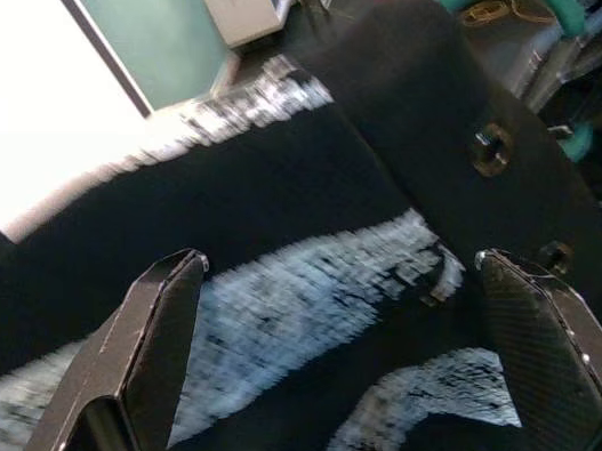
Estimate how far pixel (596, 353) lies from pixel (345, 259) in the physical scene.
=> 62 millimetres
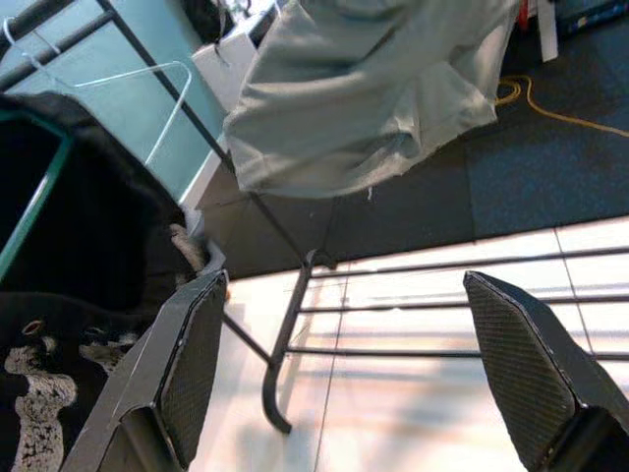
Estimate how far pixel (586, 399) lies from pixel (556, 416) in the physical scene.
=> 8 millimetres
